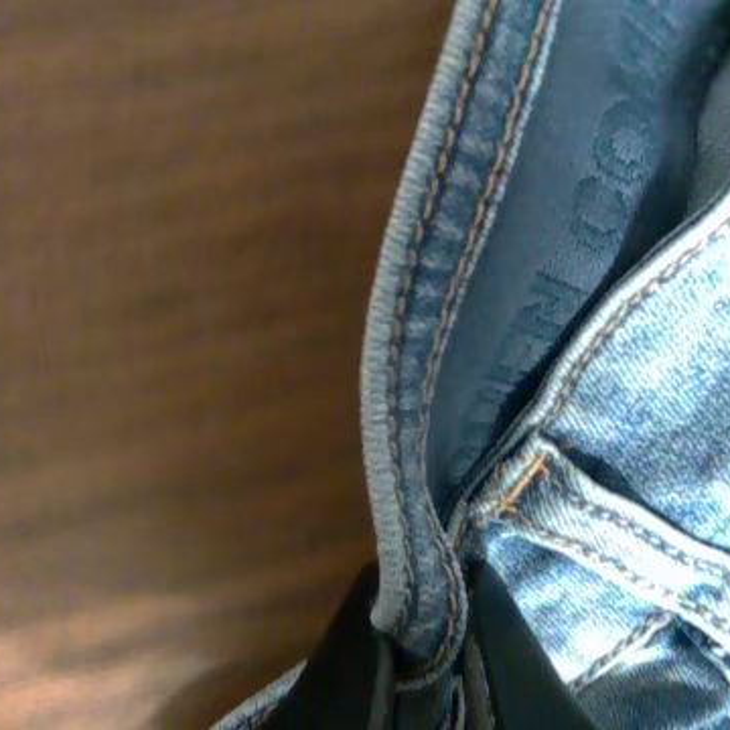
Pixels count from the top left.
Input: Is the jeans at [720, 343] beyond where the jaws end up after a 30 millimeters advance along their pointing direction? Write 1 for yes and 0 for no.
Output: 0
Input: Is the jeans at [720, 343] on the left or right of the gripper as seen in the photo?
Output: right
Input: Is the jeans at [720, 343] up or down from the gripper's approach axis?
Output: up
